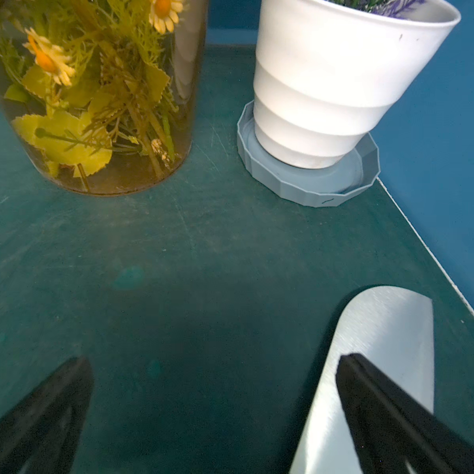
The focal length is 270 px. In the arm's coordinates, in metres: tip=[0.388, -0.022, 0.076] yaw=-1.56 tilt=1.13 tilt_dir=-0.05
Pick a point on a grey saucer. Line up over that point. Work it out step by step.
Grey saucer: pixel (355, 180)
Where the gripper would land: (200, 410)
Offset right in the picture ≈ 0.146 m
Offset up in the picture ≈ 0.179 m
Picture right, in the arm's axes = (cos(yaw), sin(yaw)) = (cos(-1.56), sin(-1.56)) = (0.011, -1.000)
Picture up, in the arm's axes = (-sin(yaw), cos(yaw)) = (1.000, 0.011)
Move = offset right × picture right + offset up × picture up = 0.146 × (0.011, -1.000) + 0.179 × (1.000, 0.011) = (0.181, -0.144) m
New position = tip + move = (0.388, -0.022) + (0.181, -0.144) = (0.569, -0.166) m
Distance to move = √(0.181² + (-0.144)²) = 0.231 m
Lined up already (within 0.02 m)? 0.231 ≥ 0.02, so no
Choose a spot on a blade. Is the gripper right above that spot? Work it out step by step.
Blade: pixel (380, 328)
Where the gripper would land: (200, 410)
Offset right in the picture ≈ 0.126 m
Offset up in the picture ≈ 0.048 m
Picture right, in the arm's axes = (cos(yaw), sin(yaw)) = (cos(-1.56), sin(-1.56)) = (0.011, -1.000)
Picture up, in the arm's axes = (-sin(yaw), cos(yaw)) = (1.000, 0.011)
Move = offset right × picture right + offset up × picture up = 0.126 × (0.011, -1.000) + 0.048 × (1.000, 0.011) = (0.049, -0.125) m
New position = tip + move = (0.388, -0.022) + (0.049, -0.125) = (0.437, -0.147) m
Distance to move = √(0.049² + (-0.125)²) = 0.134 m
Lined up (within 0.02 m)? 0.134 ≥ 0.02, so no
